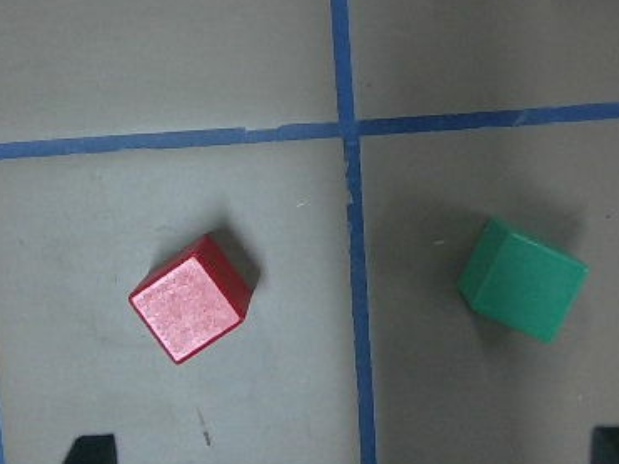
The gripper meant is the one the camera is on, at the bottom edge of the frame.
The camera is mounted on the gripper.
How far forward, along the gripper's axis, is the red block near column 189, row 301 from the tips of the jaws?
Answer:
26.8 centimeters
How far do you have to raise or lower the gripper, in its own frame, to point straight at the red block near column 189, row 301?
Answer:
Down by 4.6 centimeters
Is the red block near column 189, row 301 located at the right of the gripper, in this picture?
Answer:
No
